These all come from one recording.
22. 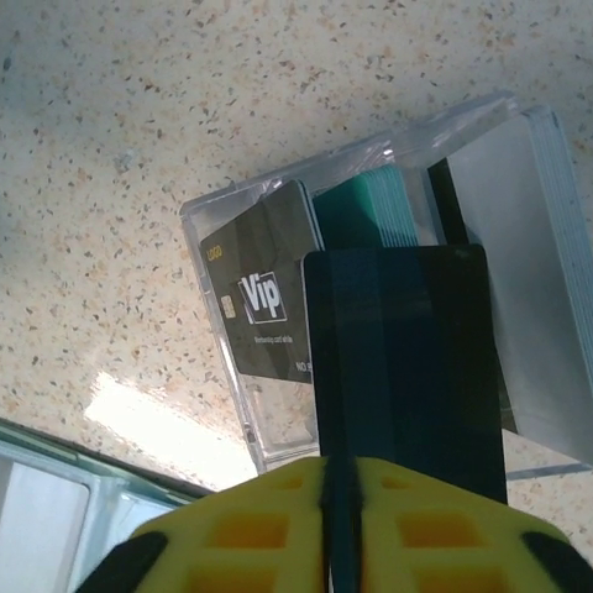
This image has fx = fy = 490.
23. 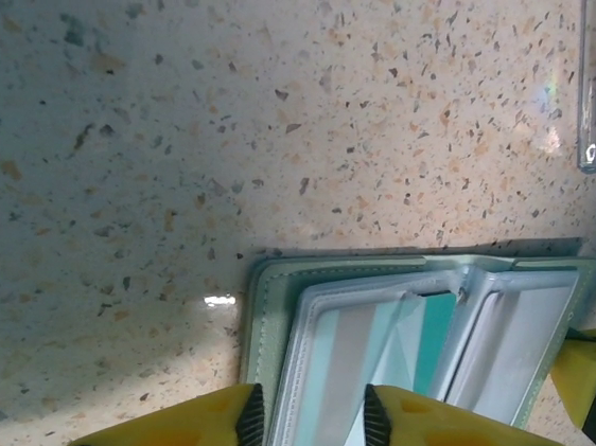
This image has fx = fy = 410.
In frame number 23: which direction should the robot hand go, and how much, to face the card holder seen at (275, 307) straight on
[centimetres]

1.0 centimeters to the left and 1.1 centimeters up, roughly.

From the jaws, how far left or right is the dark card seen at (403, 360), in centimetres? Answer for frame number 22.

Close to 1.6 centimeters to the right.

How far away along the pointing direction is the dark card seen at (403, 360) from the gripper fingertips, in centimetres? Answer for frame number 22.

Something like 3.5 centimeters.

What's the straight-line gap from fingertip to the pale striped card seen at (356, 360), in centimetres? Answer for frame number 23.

approx 3.3 centimeters

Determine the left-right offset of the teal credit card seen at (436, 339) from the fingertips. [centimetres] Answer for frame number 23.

That's 4.1 centimeters to the right.

